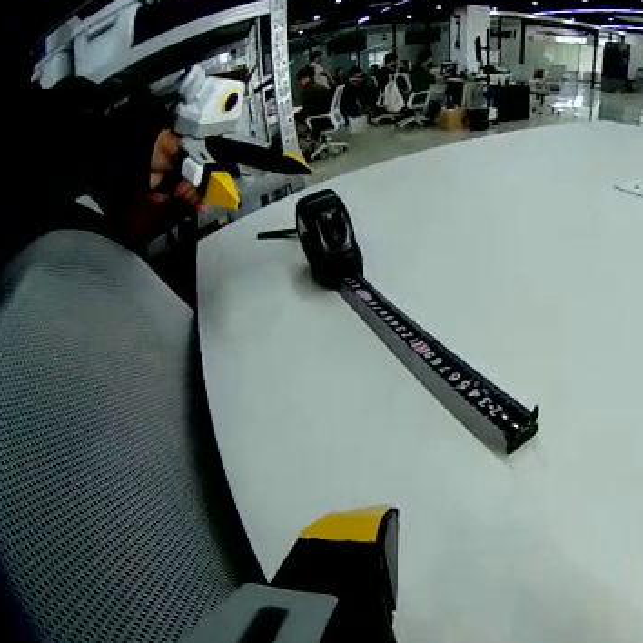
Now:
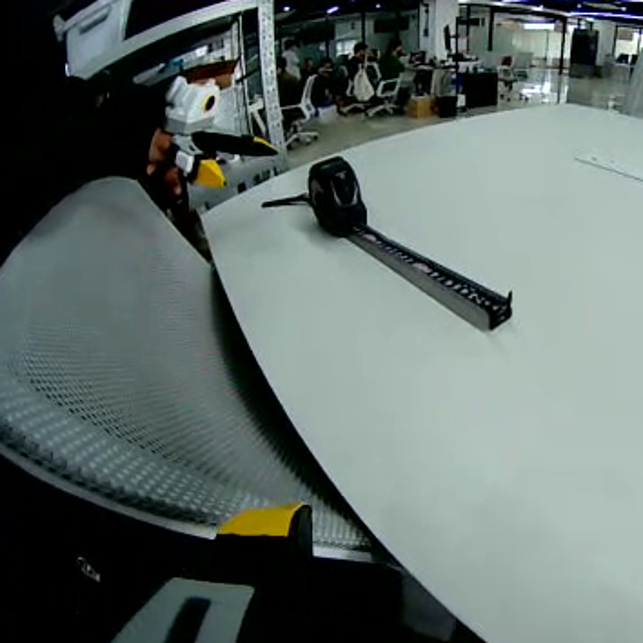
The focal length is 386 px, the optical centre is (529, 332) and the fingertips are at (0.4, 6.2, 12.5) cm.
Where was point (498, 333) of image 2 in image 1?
[517, 457]
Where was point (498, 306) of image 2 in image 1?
[519, 422]
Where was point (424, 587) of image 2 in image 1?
out of view
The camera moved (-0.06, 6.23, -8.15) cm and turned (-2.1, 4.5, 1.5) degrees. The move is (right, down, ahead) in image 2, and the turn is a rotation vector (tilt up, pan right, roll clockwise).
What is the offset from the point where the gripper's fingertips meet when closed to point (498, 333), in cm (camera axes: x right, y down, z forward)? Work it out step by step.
Same point in image 1: (517, 457)
Lens distortion: small
Without the rotation = (517, 457) rotated by (2.1, -4.5, -1.5) degrees = (490, 443)
Disparity in y = 443 - 333 = 110 px
Pixels from centre = 443 - 332 = 111 px
Depth = (focal length × move down - pixels from centre × move ahead) / disparity = (386 × 6.23 - 111 × (-8.15)) / 110 = (2404.78 - (-904.65)) / 110 = 3309.43 / 110 = 30.1 cm
Right of the camera = (x - centre x) × depth / focal length = (498 - 529) × 30.1 / 386 = -2.4 cm
Down from the camera = (y - centre y) × depth / focal length = (333 - 332) × 30.1 / 386 = 0.1 cm
Offset = (right, down, depth) - fingertips = (-2.4, 0.1, 30.1) - (0.4, 6.2, 12.5) = (-2.8, -6.1, 17.6) cm
Would closing now pinch that exact spot? no
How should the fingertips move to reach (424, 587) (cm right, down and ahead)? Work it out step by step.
Same point in image 1: out of view, so can't triangulate
Depth ≈ 15.9 cm
Right of the camera ≈ -5.4 cm
Down from the camera ≈ 13.0 cm
Offset = (right, down, depth) - fingertips = (-5.4, 13.0, 15.9) - (0.4, 6.2, 12.5) = (-5.8, 6.8, 3.4) cm
Would closing now pinch that exact spot? no
